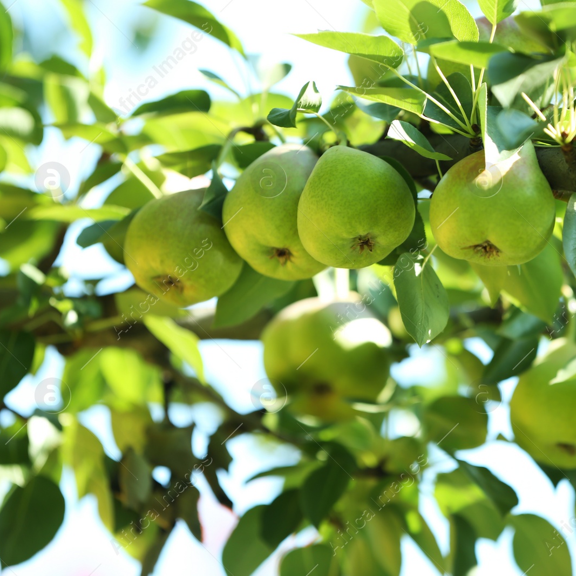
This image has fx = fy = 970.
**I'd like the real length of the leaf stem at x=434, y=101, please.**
approximately 2.0 in

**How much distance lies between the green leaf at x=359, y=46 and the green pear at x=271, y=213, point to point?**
approximately 4.1 in

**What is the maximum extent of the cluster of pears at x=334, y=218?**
approximately 9.0 in

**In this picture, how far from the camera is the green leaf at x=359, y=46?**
approximately 19.2 in

